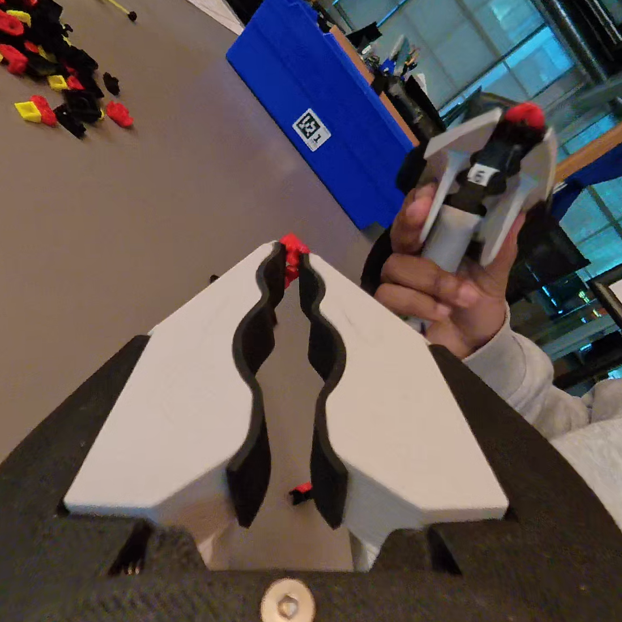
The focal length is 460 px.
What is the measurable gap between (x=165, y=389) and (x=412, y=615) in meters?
0.053

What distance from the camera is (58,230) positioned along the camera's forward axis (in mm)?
181

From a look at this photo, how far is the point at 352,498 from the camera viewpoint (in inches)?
2.84

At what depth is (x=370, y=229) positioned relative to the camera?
2.071 feet

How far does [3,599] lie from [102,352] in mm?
122

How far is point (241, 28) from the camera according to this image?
2.218 feet

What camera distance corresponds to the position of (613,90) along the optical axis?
4.512 metres

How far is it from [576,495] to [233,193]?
1.013ft

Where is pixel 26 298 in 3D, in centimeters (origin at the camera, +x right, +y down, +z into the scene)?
(-9.9, -0.5, 15.4)

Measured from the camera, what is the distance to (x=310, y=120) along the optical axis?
533 millimetres

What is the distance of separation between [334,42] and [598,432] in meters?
0.618

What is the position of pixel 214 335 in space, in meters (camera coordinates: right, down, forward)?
(-0.021, 0.005, 0.096)

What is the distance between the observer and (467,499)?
0.221ft

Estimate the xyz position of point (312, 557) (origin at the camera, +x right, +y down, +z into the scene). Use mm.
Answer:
(0, 104, 198)

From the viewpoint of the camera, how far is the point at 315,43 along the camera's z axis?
1.618 ft

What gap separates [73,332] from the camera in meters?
0.162
